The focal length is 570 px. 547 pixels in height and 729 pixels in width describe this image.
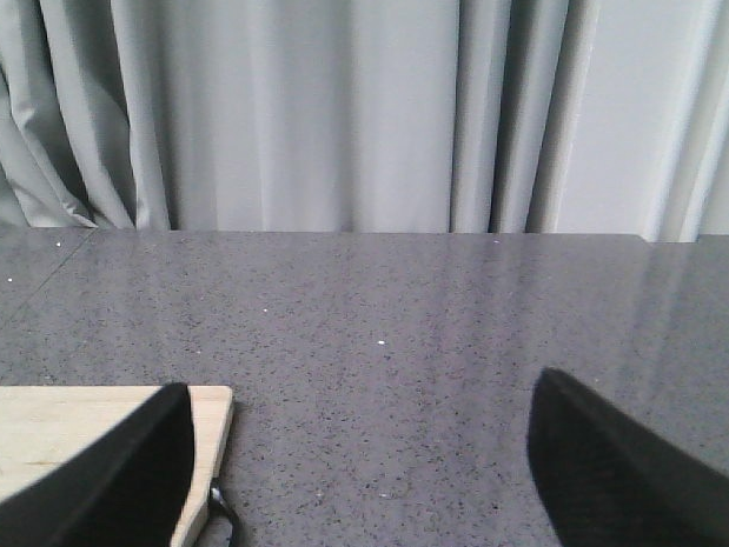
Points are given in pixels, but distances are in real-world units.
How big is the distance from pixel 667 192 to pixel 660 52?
0.527 ft

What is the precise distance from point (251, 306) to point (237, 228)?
21.0cm

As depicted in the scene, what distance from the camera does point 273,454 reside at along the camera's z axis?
38.0 centimetres

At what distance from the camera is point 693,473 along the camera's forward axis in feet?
0.261

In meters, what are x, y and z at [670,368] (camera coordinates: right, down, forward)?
(0.249, 0.077, 0.475)

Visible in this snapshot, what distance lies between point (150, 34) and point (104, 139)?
0.125 meters

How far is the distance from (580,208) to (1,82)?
2.172 ft

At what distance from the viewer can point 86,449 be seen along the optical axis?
3.43 inches

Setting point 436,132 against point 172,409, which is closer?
point 172,409

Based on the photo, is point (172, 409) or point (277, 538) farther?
point (277, 538)

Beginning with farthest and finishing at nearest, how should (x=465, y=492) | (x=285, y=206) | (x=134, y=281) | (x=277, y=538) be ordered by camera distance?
(x=285, y=206)
(x=134, y=281)
(x=465, y=492)
(x=277, y=538)

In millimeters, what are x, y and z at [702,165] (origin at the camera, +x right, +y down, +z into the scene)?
(385, -124, 660)

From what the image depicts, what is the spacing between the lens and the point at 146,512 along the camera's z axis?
86 mm

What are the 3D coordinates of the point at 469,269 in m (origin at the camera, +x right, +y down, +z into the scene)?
(0.114, -0.004, 0.628)

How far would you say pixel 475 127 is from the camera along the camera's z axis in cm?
65.3

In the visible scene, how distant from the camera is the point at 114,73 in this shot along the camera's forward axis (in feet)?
2.064

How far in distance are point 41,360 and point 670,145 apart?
673 millimetres

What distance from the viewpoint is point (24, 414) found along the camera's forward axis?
0.382 metres

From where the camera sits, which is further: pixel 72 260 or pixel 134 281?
pixel 72 260

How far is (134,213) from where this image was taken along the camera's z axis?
70.1cm

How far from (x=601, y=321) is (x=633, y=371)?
2.92 inches

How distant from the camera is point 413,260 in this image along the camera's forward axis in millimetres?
646

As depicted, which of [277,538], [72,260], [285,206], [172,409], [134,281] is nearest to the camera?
[172,409]
